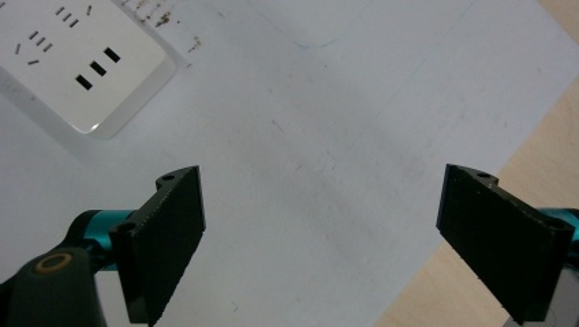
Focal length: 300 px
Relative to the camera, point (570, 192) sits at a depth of 28 cm.
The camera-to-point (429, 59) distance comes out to 27 cm.
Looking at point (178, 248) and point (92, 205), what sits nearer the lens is point (178, 248).
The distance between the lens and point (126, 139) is 24 cm.
